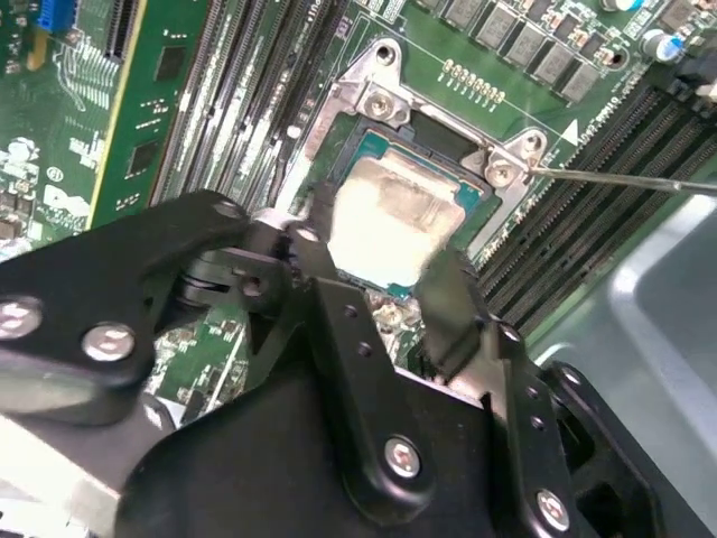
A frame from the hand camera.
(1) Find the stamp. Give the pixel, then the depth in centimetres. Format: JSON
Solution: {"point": null, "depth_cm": null}
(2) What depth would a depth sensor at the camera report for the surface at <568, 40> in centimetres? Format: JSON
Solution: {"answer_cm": 12.7}
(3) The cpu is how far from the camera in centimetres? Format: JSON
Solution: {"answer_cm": 15.4}
